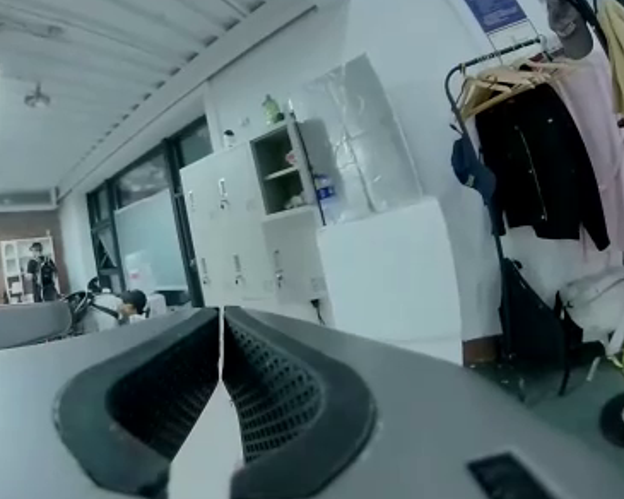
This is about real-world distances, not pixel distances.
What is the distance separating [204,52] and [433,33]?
67.09 inches

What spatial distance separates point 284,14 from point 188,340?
206.2cm

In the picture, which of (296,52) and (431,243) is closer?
(431,243)

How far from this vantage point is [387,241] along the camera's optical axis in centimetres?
105.2

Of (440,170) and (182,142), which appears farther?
(182,142)

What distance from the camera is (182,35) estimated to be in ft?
4.309

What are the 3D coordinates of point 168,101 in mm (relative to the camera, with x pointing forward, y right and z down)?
(1874, -1283, -1363)

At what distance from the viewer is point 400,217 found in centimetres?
101.7

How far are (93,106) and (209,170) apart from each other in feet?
5.637

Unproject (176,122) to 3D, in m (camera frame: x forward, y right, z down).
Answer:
(2.133, -1.316, -1.268)

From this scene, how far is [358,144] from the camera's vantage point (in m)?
1.097

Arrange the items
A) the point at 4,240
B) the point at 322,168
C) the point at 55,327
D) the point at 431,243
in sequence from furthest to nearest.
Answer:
1. the point at 4,240
2. the point at 322,168
3. the point at 431,243
4. the point at 55,327

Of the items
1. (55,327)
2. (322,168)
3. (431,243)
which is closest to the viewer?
(55,327)

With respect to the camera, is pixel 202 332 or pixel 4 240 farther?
pixel 4 240

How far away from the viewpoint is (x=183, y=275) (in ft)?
8.785

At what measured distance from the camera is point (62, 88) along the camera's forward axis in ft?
3.890

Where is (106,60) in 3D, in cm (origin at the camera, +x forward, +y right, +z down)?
(118.8, -149.5, -141.6)

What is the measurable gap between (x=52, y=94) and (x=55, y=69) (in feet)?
1.247

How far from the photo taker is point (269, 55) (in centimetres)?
153.8

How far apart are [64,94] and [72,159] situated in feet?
5.665

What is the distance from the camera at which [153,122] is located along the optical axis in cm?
203.3

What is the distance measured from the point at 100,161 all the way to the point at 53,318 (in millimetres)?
3651

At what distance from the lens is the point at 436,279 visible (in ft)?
3.337
